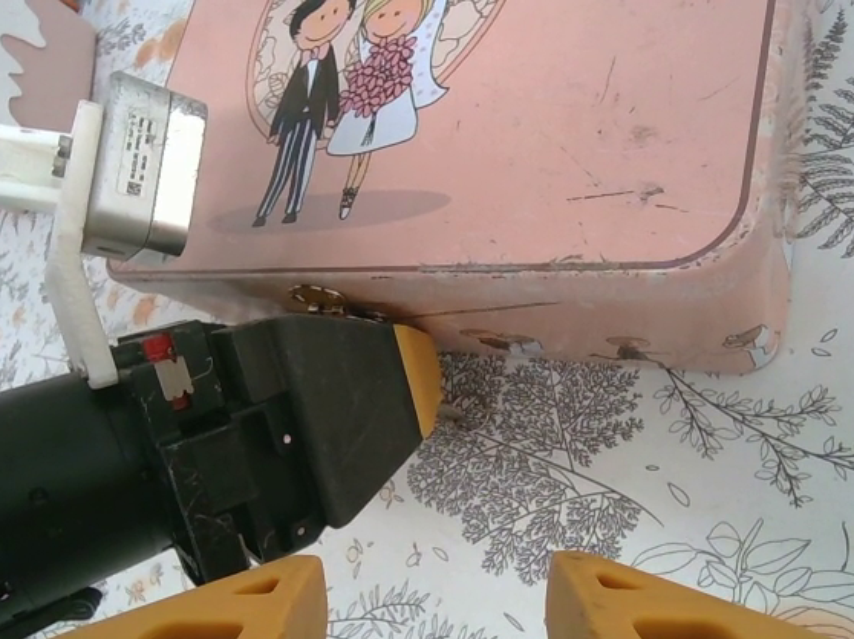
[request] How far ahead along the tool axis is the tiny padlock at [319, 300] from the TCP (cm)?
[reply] 11.8
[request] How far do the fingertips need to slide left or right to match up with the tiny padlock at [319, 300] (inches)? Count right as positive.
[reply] -1.5
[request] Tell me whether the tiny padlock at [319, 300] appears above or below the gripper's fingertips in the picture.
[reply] above
